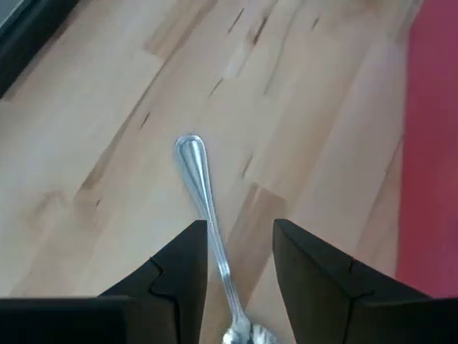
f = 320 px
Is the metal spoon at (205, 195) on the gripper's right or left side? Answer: Left
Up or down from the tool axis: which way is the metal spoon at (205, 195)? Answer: Down
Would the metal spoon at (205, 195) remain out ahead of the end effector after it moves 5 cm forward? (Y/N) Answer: Y
